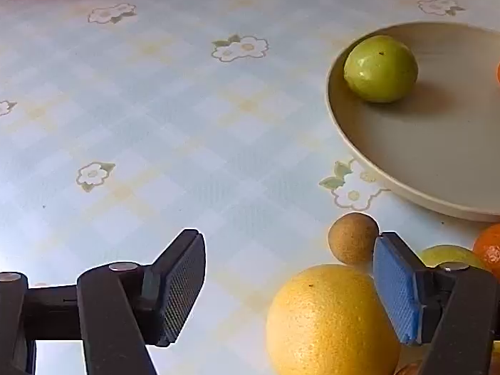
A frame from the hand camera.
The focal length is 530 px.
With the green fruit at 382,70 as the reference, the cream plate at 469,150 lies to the right in the picture.
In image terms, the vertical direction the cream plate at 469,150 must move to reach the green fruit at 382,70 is up.
